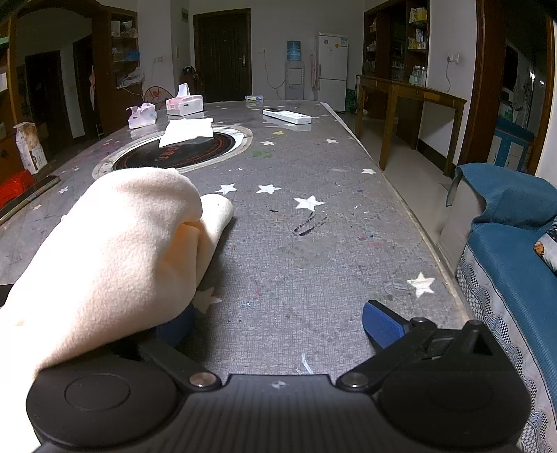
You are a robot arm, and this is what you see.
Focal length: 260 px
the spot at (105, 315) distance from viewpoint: 0.06 m.
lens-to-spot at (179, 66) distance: 3.31 m.
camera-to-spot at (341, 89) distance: 3.73 m.
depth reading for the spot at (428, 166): 2.18 m.
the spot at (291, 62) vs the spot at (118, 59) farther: The spot at (291, 62).
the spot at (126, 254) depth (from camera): 0.07 m.
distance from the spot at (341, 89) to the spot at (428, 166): 2.43 m.
